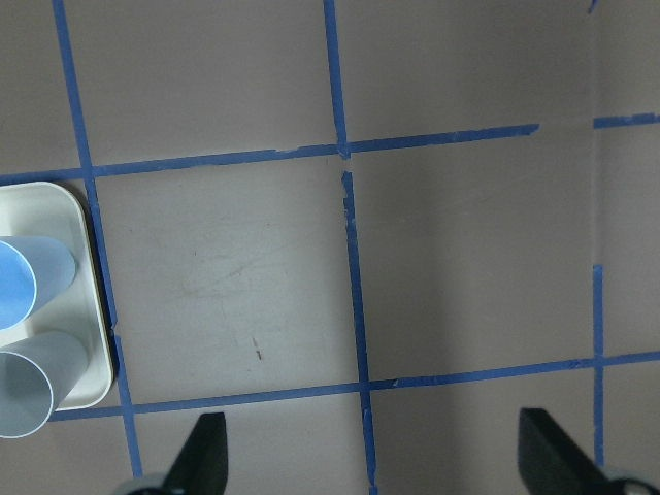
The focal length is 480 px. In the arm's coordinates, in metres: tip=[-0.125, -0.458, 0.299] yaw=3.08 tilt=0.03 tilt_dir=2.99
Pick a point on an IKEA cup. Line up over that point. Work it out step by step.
IKEA cup: pixel (42, 366)
Spot straight below the gripper: (337, 271)
Gap right in the image ≈ -0.246 m
Gap up in the image ≈ -0.060 m
Image right, in the arm's axes = (cos(yaw), sin(yaw)) = (cos(3.08), sin(3.08)) = (-0.998, 0.062)
Image up, in the arm's axes = (-sin(yaw), cos(yaw)) = (-0.062, -0.998)
Move = gap right * image right + gap up * image up = -0.246 * (-0.998, 0.062) + (-0.060) * (-0.062, -0.998) = (0.249, 0.045) m
Target = tip + move = (-0.125, -0.458) + (0.249, 0.045) = (0.124, -0.413) m
Length of the move = sqrt(0.249^2 + 0.045^2) = 0.253 m
Lined up before the move (within 0.02 m)? 0.253 >= 0.02, so no
